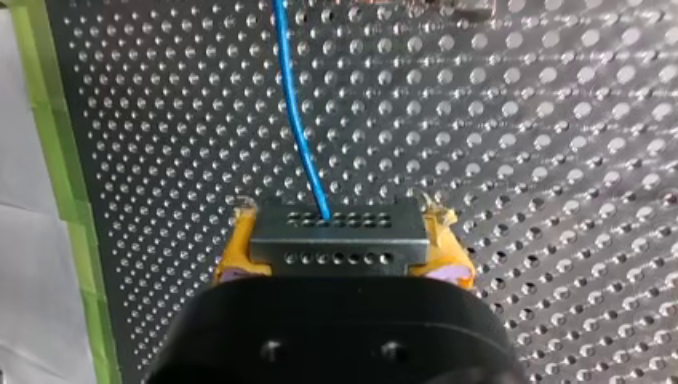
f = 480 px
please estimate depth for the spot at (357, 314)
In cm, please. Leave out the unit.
8.3
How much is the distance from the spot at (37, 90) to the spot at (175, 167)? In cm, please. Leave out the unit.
17.3
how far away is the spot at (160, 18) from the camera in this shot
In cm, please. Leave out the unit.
37.8
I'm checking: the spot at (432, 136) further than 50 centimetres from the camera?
Nope
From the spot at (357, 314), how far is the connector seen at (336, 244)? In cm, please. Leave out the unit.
4.0
